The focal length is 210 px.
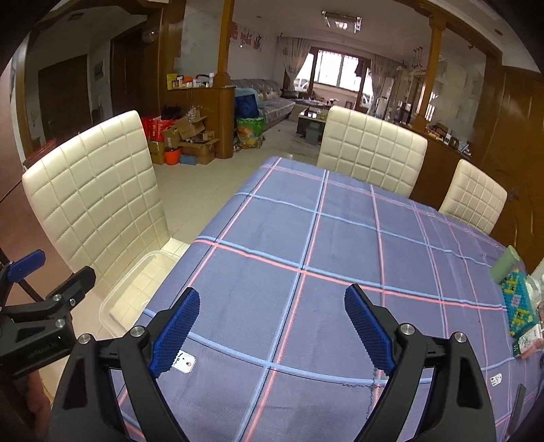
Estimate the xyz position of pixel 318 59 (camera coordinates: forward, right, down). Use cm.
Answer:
(414.3, 126.0, -467.0)

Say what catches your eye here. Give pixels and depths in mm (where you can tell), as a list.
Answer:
- sofa (269,102)
- bright window (337,73)
- tablecloth (340,238): 407 mm
- pale green tube (505,265)

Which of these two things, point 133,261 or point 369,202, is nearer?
point 369,202

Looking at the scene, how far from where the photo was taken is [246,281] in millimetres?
315

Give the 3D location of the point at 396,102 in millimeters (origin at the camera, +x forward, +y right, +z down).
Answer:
(3530, 2906, -2997)

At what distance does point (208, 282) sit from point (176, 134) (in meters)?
2.231

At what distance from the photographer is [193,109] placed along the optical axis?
1.907 meters

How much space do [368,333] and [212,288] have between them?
0.257m

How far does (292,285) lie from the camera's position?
12.50 inches

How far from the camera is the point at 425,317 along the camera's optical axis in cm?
27.9

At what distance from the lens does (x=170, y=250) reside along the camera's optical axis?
72.3 centimetres

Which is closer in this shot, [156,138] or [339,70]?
[156,138]

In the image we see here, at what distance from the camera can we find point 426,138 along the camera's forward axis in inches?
55.53

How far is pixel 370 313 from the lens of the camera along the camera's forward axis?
3.35 inches

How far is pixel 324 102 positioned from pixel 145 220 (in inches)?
227.41

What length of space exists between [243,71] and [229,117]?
7.815ft

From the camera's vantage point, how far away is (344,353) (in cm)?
24.0

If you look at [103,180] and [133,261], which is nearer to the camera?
[103,180]
